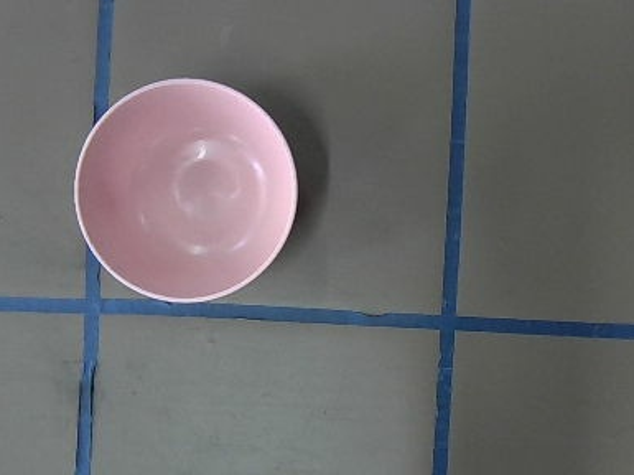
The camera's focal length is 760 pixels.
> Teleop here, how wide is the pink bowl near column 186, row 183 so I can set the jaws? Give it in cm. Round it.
About 13 cm.
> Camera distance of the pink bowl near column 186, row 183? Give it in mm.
About 509 mm.
